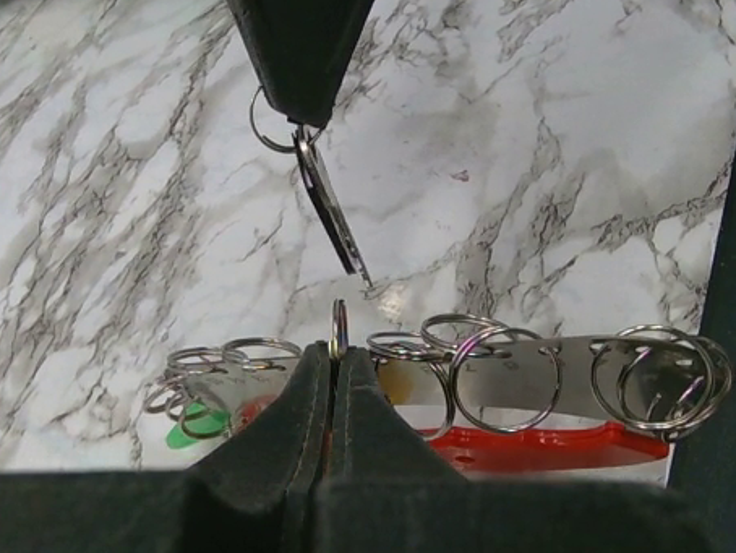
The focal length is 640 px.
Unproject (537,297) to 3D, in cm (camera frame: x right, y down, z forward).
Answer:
(6.5, 0.8, 24.4)

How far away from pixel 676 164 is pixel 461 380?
169mm

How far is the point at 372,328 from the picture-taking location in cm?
25.9

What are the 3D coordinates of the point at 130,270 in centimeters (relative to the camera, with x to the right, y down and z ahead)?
(-12.2, -0.3, 32.7)

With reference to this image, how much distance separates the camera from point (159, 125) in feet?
1.299

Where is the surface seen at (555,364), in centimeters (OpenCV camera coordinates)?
(4.3, 2.0, 14.5)

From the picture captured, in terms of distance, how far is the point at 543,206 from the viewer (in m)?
0.268

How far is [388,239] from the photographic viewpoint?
28.4 centimetres

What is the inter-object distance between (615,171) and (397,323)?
0.368 feet

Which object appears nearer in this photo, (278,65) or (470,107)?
(278,65)

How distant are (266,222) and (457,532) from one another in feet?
0.955

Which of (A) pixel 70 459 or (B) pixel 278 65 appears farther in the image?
(A) pixel 70 459

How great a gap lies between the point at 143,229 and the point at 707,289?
27.1 centimetres

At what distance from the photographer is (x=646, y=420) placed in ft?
0.489

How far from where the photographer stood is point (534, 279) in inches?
9.81

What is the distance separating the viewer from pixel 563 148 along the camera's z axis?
28.3cm

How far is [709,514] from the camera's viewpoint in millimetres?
186

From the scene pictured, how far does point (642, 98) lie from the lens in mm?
286

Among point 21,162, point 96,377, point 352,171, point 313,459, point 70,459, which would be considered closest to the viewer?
point 313,459

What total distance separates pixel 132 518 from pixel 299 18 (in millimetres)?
127

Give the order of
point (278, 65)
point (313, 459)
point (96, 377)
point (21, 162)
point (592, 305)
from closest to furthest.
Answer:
point (313, 459)
point (278, 65)
point (592, 305)
point (96, 377)
point (21, 162)

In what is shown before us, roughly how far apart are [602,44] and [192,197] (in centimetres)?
22.6

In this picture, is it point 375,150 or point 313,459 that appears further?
point 375,150
